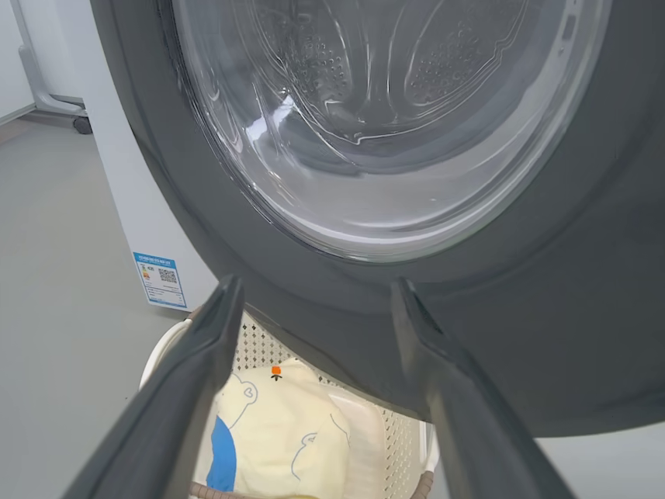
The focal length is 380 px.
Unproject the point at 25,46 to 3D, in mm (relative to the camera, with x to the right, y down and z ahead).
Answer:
(-870, -573, 985)

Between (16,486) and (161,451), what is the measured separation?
547mm

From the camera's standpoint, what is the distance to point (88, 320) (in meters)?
0.599

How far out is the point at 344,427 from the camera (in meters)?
0.422

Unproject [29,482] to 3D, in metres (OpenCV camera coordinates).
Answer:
(-0.350, 0.271, 0.425)

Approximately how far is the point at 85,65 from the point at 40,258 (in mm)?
497

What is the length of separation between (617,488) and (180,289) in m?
0.629

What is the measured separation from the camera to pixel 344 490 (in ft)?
1.365

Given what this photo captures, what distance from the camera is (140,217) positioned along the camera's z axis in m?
0.481

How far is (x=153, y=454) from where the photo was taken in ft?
0.201

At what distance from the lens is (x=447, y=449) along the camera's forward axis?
0.239 ft

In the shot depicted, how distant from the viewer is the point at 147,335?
0.587 m

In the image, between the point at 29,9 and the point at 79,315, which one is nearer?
the point at 79,315

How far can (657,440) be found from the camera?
1.752ft

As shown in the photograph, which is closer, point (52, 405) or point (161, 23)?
point (161, 23)

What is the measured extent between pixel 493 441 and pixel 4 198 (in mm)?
1104

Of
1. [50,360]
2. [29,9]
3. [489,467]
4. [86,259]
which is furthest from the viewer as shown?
[29,9]

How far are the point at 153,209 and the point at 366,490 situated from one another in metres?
0.411

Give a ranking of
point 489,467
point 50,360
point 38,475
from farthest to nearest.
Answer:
1. point 50,360
2. point 38,475
3. point 489,467

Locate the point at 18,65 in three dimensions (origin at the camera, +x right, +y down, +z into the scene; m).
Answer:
(-0.884, -0.517, 0.981)

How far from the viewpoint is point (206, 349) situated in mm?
81

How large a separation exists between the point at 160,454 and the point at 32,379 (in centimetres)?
62.3

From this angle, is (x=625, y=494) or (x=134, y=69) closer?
(x=134, y=69)
